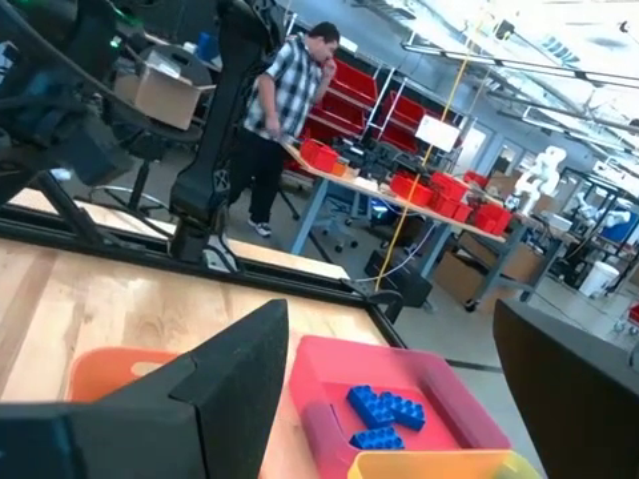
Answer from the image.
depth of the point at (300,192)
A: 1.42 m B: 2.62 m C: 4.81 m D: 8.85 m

C

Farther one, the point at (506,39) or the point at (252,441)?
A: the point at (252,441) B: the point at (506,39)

B

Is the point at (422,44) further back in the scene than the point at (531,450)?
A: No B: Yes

B

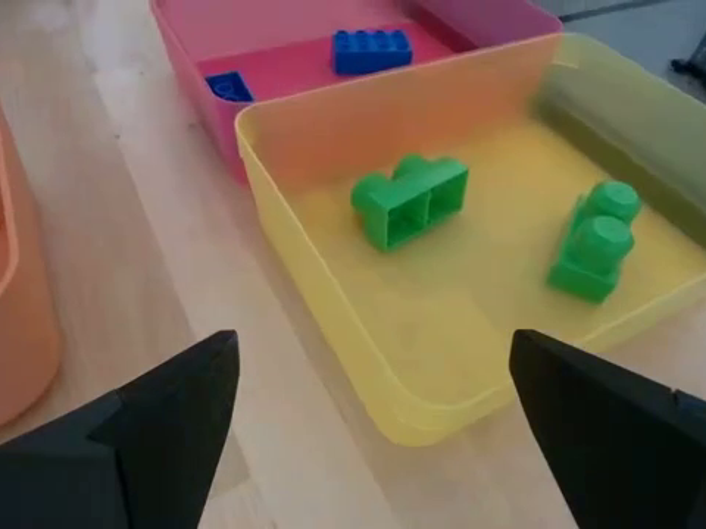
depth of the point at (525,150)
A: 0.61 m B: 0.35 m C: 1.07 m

B

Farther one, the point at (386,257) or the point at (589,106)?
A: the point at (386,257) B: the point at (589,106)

B

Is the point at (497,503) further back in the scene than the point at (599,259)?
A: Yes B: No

B

